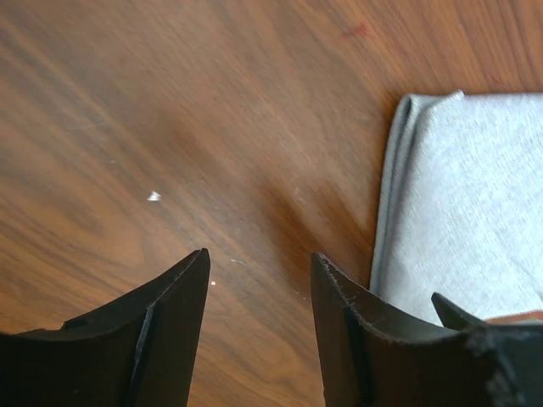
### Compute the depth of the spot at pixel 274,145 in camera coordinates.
25.1 cm

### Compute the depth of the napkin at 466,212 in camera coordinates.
31.1 cm

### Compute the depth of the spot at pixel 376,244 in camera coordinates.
29.9 cm

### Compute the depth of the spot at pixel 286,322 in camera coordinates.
30.9 cm

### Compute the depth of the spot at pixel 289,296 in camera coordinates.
30.0 cm

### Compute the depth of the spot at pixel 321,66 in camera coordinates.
24.0 cm

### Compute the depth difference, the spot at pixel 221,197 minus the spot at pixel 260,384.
-7.3 cm

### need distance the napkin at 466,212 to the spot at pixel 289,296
18.4 cm

